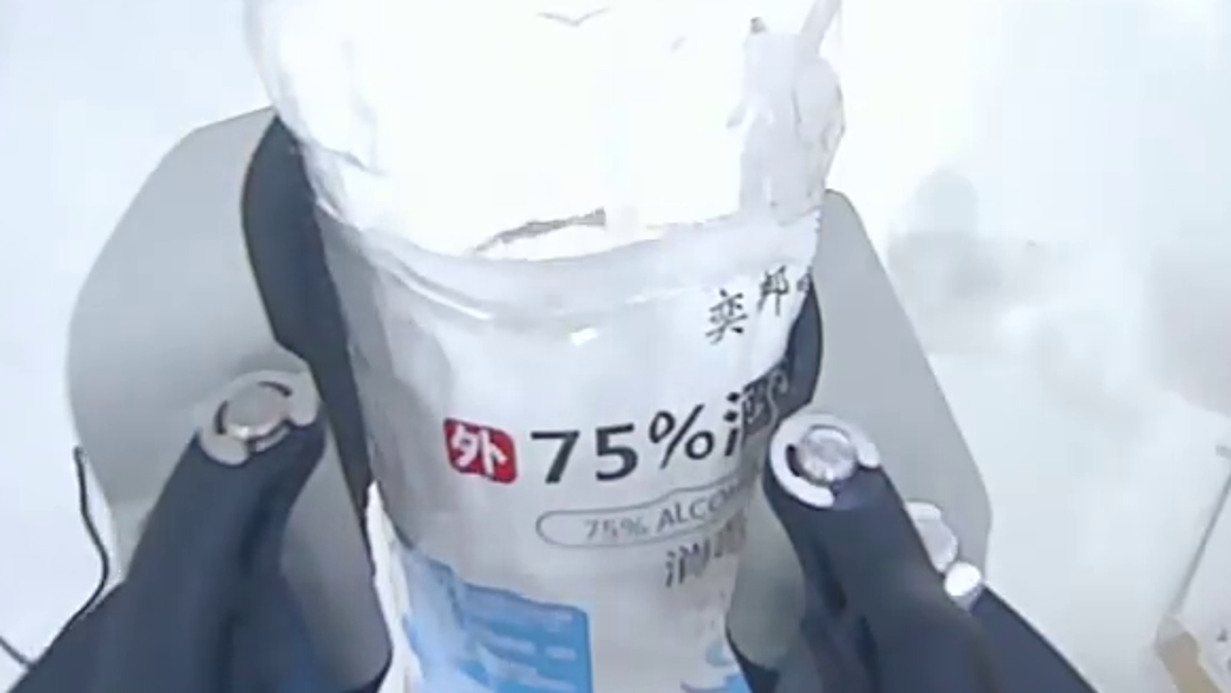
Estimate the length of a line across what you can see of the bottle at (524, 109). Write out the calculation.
True size ≈ 5.4 cm
Endpoints: (274, 100), (839, 122)
Size in pixels = sqrt((839 - 274)^2 + (122 - 100)^2) = 565 px
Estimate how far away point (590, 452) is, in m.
0.103
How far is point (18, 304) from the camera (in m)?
1.279
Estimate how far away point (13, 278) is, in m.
1.282
